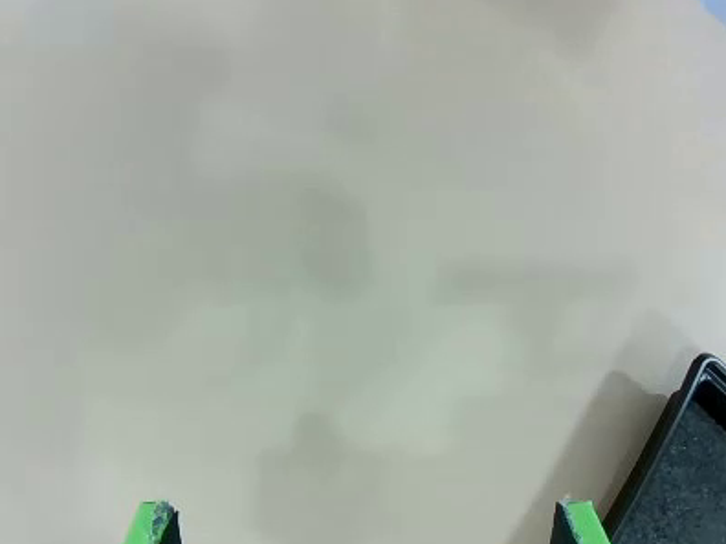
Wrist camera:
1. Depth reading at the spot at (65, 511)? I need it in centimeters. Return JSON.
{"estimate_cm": 22.2}
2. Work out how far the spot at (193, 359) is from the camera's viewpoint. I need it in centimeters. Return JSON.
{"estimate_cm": 24.4}
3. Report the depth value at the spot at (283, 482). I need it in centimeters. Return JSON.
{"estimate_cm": 24.0}
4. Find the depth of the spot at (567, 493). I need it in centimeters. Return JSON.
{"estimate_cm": 26.0}
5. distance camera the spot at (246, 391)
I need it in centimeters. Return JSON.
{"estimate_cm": 24.5}
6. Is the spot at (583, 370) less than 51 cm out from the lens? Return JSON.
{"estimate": true}
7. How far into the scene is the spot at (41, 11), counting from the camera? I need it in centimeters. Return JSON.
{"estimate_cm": 26.1}
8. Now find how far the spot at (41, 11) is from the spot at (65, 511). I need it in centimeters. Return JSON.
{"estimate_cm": 21.7}
